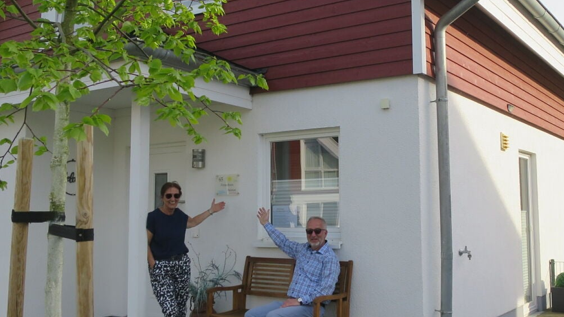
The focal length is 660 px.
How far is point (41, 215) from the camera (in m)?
3.854
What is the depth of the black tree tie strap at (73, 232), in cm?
361.5
